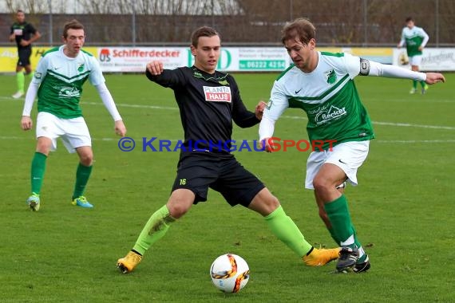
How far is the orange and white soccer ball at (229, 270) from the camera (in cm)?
1125.8
